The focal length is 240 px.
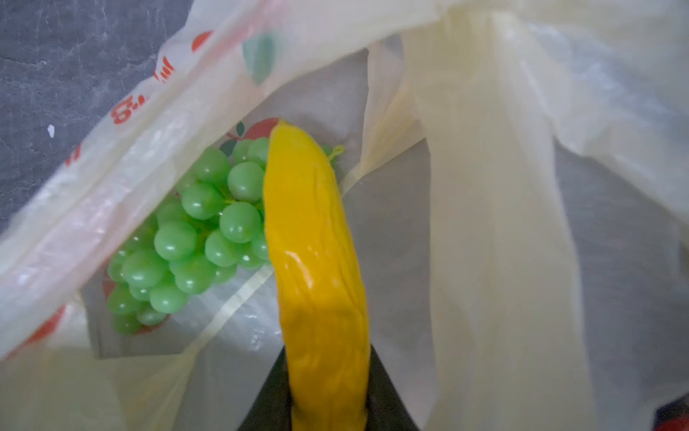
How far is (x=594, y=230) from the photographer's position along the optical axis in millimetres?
146

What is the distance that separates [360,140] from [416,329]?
0.401 ft

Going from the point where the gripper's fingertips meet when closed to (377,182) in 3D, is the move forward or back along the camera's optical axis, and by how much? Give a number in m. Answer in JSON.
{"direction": "forward", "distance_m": 0.068}

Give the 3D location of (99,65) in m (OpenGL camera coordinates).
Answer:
(-0.189, 0.116, -0.198)

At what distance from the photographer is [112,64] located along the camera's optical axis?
197mm

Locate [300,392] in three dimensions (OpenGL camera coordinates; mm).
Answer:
(-8, -46, -67)

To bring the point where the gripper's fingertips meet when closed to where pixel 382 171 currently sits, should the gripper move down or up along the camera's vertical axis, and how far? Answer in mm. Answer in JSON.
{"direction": "up", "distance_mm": 78}

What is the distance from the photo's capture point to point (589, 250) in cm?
14.7

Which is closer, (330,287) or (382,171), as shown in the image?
(330,287)

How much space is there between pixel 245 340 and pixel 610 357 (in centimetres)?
22.6

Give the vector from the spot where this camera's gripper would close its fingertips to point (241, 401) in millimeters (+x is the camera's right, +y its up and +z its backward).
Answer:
(-59, -68, -71)

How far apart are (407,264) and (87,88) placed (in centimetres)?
28.4

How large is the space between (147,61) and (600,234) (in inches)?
13.33

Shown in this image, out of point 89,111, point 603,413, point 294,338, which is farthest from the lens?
point 89,111

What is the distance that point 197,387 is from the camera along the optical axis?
169 mm

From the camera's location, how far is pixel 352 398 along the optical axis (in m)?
0.067

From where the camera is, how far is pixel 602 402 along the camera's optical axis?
142 mm

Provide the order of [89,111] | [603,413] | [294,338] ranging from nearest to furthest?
[294,338] → [603,413] → [89,111]

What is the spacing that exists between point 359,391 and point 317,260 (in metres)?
0.036

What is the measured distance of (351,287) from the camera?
0.069m

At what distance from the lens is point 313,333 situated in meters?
0.066

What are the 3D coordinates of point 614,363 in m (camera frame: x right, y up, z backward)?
(0.169, -0.082, -0.143)

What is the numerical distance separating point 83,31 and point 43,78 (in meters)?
0.050

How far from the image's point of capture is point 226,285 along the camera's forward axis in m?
0.172

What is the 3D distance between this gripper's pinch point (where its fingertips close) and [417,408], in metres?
0.104

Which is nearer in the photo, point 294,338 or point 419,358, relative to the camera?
point 294,338

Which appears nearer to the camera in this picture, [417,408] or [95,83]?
[417,408]
